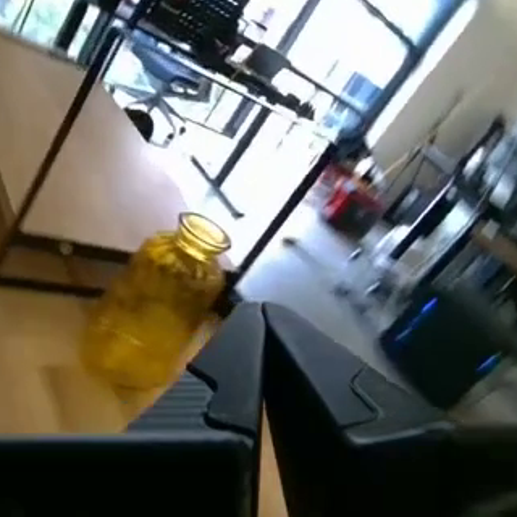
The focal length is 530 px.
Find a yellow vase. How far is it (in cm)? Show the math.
Location: (149, 315)
Edges: (114, 383), (202, 216)
Size in the image = sqrt((202 - 114)**2 + (383 - 216)**2) = 189 px
True size ~ 11.8 cm
Distance = focal length * true size / size in the image = 530 * 11.8 / 189 = 33.1 cm
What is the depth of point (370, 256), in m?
4.005
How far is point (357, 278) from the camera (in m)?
3.734
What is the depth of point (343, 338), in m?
2.785
